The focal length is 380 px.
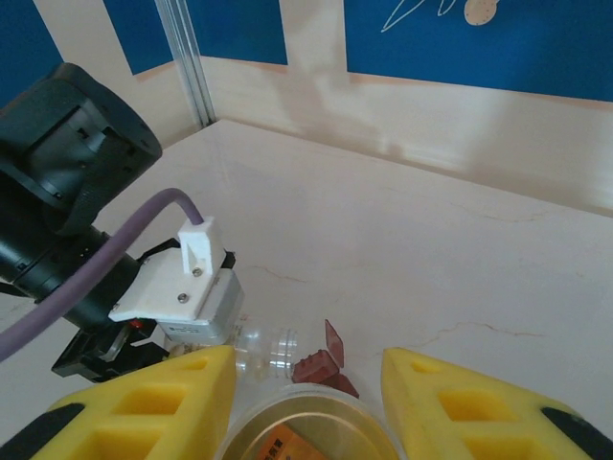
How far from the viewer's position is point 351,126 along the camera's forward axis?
644 mm

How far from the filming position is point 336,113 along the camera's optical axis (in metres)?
0.649

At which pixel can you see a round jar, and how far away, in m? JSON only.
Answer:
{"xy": [306, 425], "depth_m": 0.093}

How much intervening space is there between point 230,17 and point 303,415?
745mm

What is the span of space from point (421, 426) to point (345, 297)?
343 mm

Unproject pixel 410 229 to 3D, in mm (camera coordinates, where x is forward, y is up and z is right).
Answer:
(473, 1, 133)

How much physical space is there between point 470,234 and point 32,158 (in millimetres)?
432

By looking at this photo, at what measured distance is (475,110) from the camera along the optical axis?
1.630ft

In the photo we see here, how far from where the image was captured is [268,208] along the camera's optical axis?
548 millimetres

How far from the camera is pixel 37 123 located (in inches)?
7.52

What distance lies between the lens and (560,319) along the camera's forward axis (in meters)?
0.348

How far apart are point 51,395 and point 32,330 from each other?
0.296 metres

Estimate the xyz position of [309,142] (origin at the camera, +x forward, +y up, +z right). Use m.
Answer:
(0.694, 0.161, 0.010)

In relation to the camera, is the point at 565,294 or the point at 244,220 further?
the point at 244,220

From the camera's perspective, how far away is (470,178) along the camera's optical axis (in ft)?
1.816

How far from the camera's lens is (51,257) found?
0.215 m

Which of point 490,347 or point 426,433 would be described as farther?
point 490,347

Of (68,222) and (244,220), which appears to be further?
(244,220)
